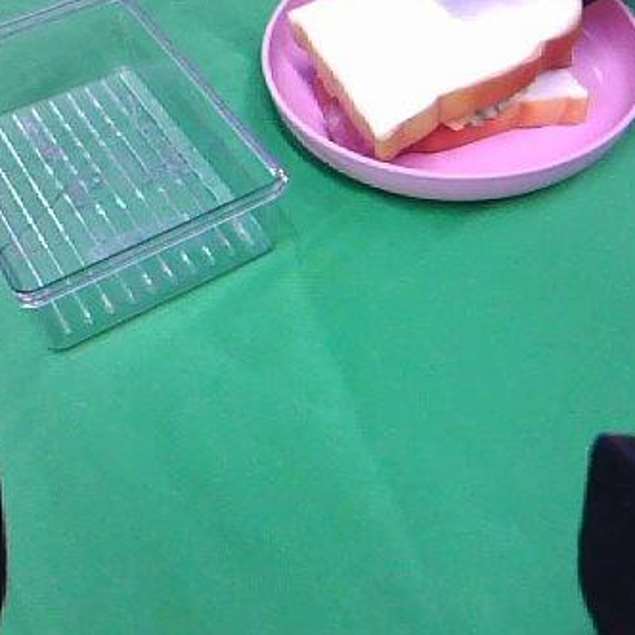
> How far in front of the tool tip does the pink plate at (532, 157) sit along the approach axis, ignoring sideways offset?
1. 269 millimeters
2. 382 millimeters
2
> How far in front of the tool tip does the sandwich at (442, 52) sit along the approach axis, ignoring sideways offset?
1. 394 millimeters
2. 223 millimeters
1
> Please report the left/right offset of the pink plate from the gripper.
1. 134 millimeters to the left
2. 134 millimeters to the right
2
